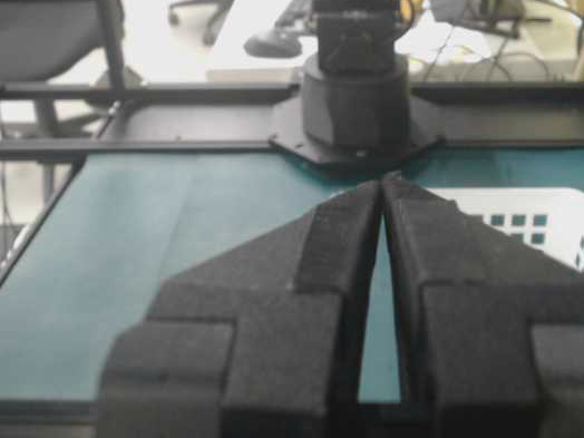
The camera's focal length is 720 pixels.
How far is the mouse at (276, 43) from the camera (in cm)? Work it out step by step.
Actual size: about 8.7 cm
Edges: (245, 42), (301, 44)
Size in the image = sqrt((301 - 245)^2 + (44 - 42)^2) = 56 px
Distance = focal length * actual size / size in the image = 720 * 8.7 / 56 = 111.9 cm
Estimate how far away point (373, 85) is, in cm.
71.1
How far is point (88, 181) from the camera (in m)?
0.731
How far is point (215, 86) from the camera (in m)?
0.907
